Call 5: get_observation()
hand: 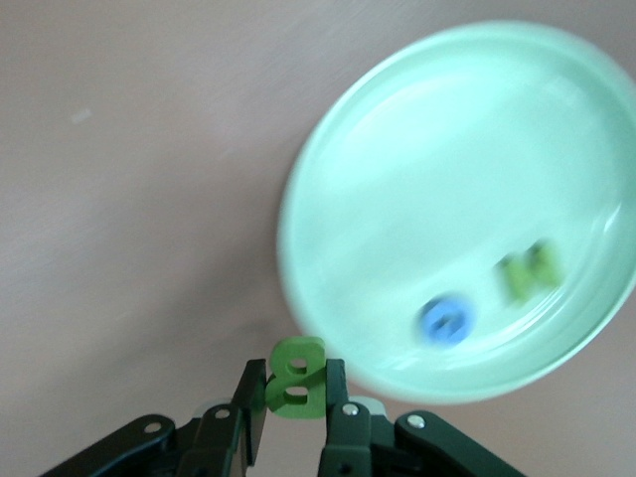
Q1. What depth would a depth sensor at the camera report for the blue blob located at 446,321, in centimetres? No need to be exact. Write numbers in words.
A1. twenty-three centimetres

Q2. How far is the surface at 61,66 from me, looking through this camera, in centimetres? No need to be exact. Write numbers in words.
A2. eighteen centimetres

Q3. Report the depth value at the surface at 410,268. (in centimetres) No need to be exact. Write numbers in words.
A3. twenty-two centimetres

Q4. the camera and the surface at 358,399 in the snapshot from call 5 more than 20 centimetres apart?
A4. no

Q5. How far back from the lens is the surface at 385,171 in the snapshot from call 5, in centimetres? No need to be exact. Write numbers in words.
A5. twenty-one centimetres

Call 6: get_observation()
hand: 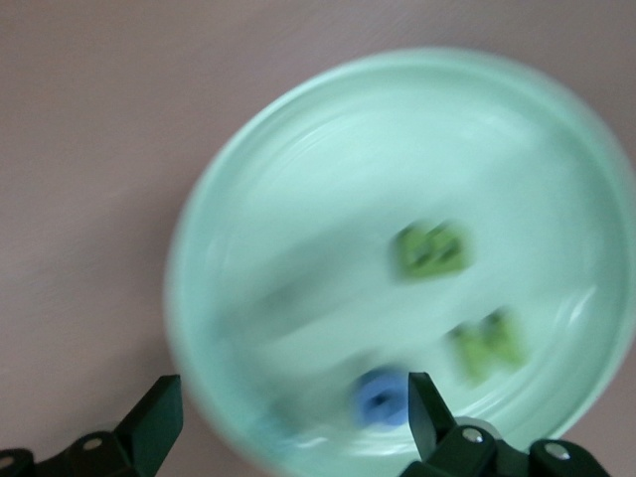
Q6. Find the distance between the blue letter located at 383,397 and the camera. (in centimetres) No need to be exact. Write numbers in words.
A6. nineteen centimetres

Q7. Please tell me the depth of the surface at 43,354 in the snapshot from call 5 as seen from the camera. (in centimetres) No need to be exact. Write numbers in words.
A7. twenty-two centimetres

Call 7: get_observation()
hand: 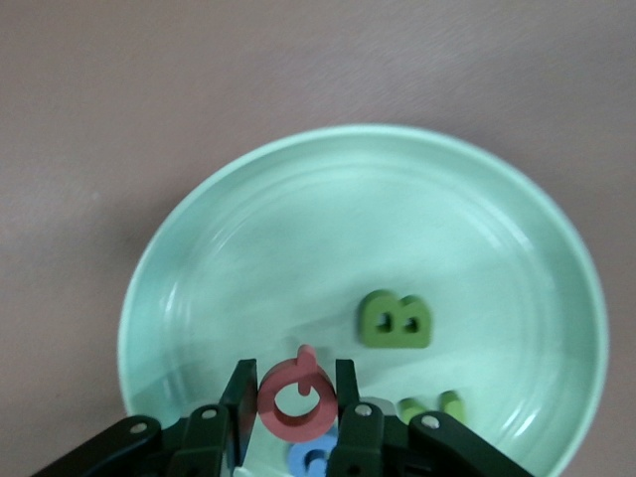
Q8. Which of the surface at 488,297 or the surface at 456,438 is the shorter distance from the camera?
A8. the surface at 456,438

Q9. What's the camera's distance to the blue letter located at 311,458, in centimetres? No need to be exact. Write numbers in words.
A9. nineteen centimetres

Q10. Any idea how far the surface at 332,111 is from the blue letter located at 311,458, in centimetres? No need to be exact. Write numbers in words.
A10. sixteen centimetres

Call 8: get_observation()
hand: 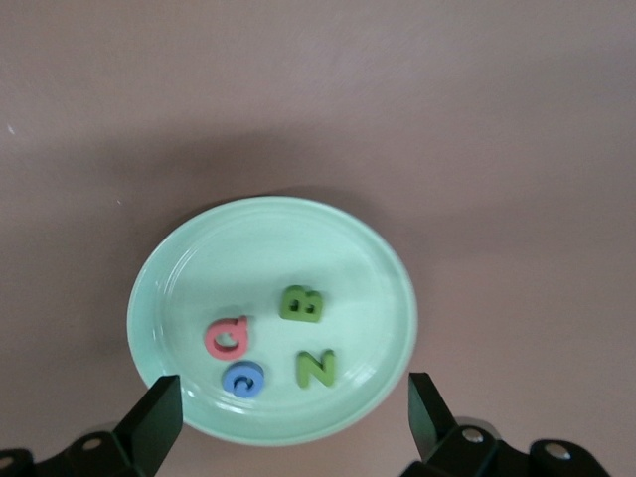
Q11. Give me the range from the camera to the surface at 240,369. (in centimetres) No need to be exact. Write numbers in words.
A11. twenty-nine centimetres

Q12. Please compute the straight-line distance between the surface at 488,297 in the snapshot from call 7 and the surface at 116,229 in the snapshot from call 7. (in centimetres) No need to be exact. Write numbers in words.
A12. seventeen centimetres

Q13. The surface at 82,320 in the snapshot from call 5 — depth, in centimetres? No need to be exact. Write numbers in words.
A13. twenty-two centimetres

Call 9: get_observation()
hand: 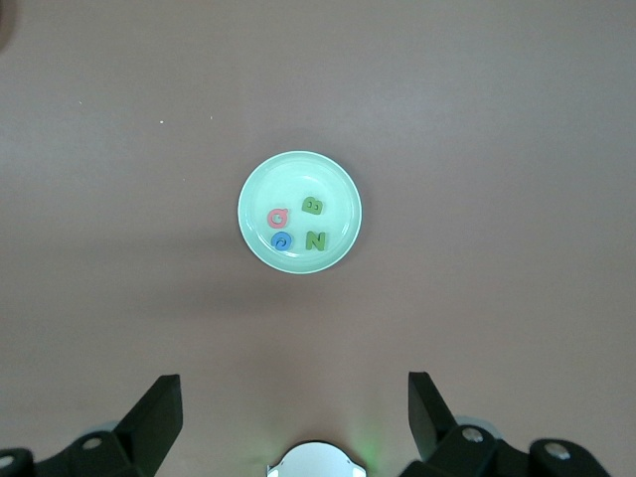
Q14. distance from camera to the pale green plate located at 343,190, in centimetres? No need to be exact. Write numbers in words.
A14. sixty-two centimetres

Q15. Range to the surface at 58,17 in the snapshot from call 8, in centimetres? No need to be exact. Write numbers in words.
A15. twenty-one centimetres

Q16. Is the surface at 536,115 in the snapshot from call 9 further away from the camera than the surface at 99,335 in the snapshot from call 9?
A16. no

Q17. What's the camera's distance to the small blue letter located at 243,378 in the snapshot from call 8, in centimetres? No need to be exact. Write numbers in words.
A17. thirty centimetres

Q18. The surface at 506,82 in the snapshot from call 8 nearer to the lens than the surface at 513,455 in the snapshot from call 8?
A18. no

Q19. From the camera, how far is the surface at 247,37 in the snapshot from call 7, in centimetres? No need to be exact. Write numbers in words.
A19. fifteen centimetres

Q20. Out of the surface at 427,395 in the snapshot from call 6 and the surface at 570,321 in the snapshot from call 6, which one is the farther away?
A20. the surface at 570,321 in the snapshot from call 6

